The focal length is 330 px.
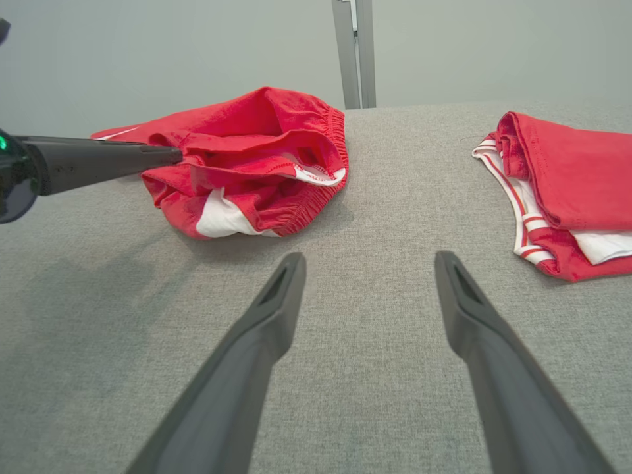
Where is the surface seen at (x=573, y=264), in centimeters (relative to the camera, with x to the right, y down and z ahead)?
(17.2, 1.9, 19.6)

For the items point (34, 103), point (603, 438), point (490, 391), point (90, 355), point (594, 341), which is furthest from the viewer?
point (34, 103)

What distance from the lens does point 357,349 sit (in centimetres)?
19.7

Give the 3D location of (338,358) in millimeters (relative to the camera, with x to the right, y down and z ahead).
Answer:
(14, 73, 196)

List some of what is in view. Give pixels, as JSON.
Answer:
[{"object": "garment", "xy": [253, 139]}]

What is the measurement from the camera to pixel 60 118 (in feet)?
2.977

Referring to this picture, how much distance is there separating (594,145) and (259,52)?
67.7 cm

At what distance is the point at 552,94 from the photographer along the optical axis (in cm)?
65.9

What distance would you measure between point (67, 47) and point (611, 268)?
3.475 ft

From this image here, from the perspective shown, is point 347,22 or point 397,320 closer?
point 397,320

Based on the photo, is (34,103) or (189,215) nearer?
(189,215)

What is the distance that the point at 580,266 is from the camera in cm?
19.5

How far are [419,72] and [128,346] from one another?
0.725 meters

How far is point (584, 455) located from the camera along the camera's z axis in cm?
4.6

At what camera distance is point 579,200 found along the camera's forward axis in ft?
0.702

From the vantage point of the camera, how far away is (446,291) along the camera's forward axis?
0.299 feet

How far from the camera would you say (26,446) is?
0.679 feet
